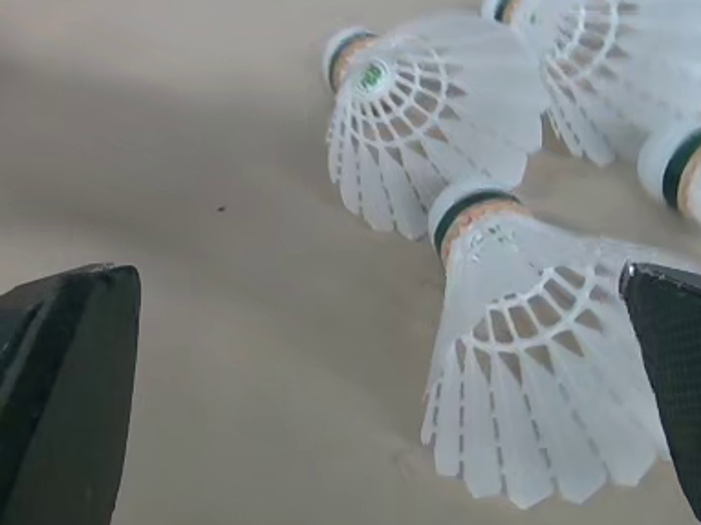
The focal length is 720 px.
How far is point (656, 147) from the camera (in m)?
0.199
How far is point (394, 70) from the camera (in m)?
0.211
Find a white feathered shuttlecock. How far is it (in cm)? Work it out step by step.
Position in the image: (540, 408)
Edges: (534, 501), (558, 229)
Size in the image = √((558 − 534)² + (501 − 229)²) = 273 px
True size ≈ 6.0 cm
Depth = focal length × true size / size in the image = 720 × 6.0 / 273 = 15.8 cm
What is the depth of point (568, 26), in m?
0.233
